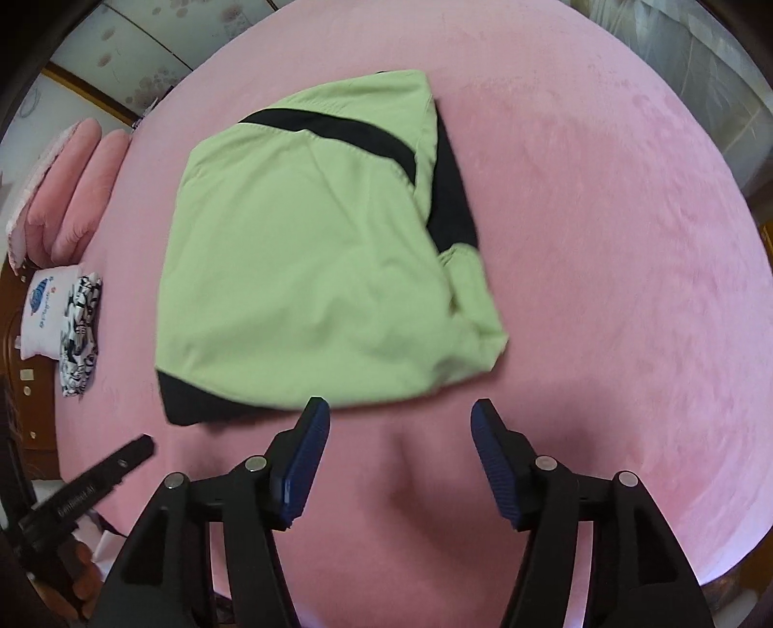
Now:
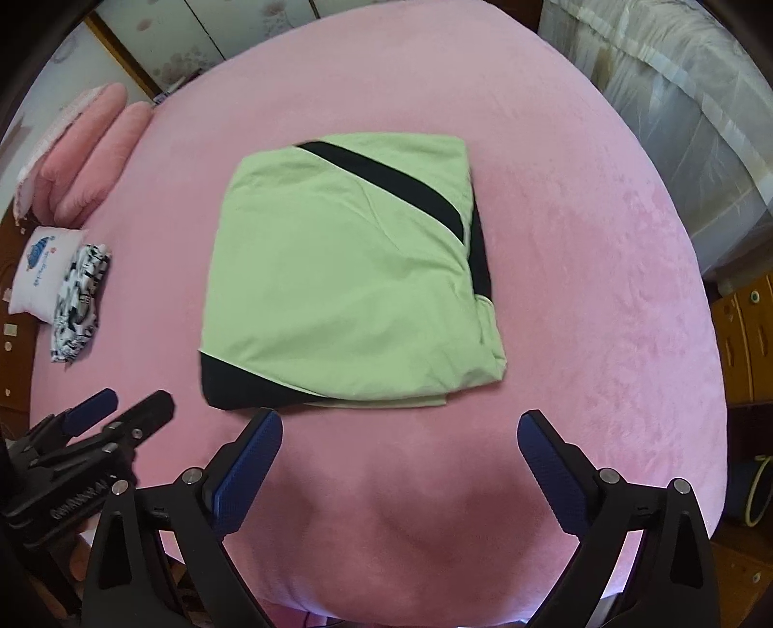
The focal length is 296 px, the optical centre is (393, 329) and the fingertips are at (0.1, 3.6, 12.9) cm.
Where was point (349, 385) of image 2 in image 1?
[286, 390]
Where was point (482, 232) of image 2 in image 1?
[456, 161]
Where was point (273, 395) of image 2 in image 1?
[217, 408]
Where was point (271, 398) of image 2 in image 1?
[217, 411]
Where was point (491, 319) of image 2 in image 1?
[474, 269]
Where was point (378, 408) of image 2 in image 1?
[338, 414]
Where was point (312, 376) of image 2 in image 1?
[249, 383]
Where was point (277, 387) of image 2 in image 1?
[214, 398]
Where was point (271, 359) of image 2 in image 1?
[210, 367]
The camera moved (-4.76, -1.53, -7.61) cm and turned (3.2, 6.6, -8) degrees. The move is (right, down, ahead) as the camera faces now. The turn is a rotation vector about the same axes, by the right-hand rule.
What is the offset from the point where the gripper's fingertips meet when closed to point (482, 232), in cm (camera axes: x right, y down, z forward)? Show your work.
Match in image 1: (456, 161)
Lens distortion: too large to triangulate
Estimated depth ≈ 28.8 cm
Right of the camera ≈ 9.2 cm
Down from the camera ≈ -10.1 cm
Offset = (right, down, depth) − fingertips = (9.2, -10.1, 28.8) − (0.1, 3.6, 12.9) = (9.1, -13.7, 15.9) cm
If I closed now, would that point be between the fingertips? no
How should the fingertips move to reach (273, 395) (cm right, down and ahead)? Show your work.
Match in image 1: (217, 408)
Lens distortion: too large to triangulate
Estimated depth ≈ 27.0 cm
Right of the camera ≈ -11.9 cm
Down from the camera ≈ 6.6 cm
Offset = (right, down, depth) − fingertips = (-11.9, 6.6, 27.0) − (0.1, 3.6, 12.9) = (-12.0, 3.0, 14.1) cm
If I closed now, would that point be between the fingertips? no
